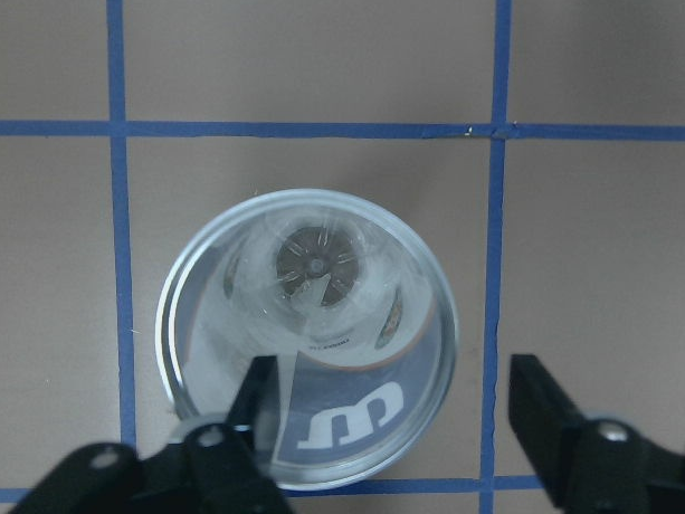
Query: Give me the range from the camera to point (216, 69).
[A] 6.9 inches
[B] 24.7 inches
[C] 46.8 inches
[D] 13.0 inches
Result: D
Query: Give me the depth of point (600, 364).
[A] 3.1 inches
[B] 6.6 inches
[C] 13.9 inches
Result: C
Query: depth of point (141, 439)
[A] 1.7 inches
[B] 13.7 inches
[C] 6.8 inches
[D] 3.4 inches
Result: B
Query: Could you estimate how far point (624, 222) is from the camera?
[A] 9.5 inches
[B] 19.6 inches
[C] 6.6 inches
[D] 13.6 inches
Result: D
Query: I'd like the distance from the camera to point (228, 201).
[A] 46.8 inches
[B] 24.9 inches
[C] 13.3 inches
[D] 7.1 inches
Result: C
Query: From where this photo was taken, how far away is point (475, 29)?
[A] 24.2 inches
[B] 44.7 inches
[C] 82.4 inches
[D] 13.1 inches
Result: D
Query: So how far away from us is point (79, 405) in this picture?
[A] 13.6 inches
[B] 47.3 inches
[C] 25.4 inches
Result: A
